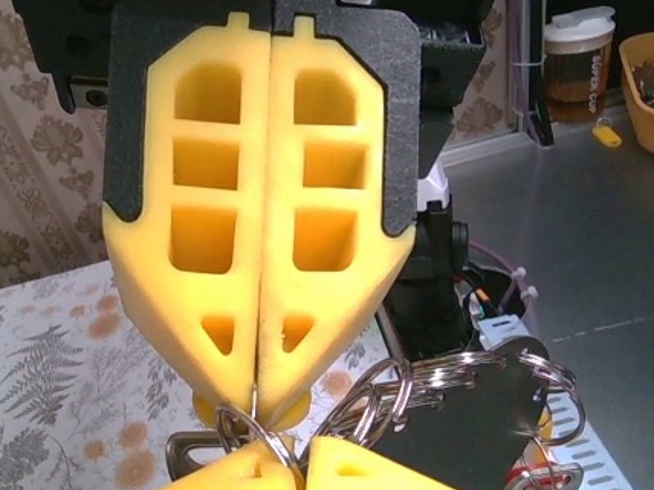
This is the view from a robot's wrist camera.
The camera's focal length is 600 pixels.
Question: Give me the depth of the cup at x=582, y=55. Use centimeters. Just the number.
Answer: 78.8

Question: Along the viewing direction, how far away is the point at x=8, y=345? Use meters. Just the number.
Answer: 0.694

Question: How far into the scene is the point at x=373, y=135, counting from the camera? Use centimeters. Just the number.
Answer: 9.9

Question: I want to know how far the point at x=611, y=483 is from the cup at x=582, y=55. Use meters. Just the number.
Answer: 0.552

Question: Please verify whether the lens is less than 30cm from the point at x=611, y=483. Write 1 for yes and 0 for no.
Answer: 0

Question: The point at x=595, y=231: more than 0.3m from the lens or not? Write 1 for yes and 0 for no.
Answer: 1

